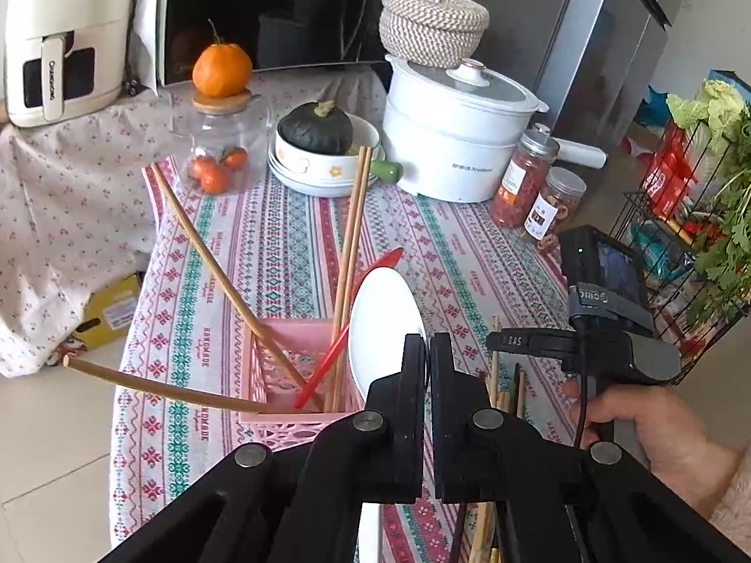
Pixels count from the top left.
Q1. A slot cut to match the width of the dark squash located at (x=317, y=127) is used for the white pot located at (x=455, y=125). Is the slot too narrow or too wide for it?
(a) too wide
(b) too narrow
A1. b

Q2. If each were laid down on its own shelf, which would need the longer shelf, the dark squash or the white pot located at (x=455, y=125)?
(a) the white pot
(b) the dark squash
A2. a

